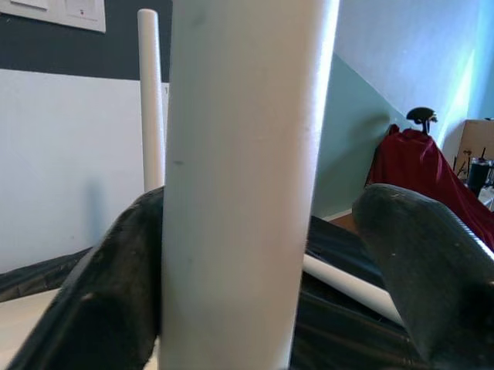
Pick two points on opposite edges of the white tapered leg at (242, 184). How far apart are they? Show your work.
Real size ~ 3.2 cm
Edges: (166, 181), (311, 187)
Apparent size = sqrt((311 - 166)**2 + (187 - 181)**2) = 145 px
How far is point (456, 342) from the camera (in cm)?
6.1
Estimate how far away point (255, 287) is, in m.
0.07
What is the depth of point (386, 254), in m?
0.08
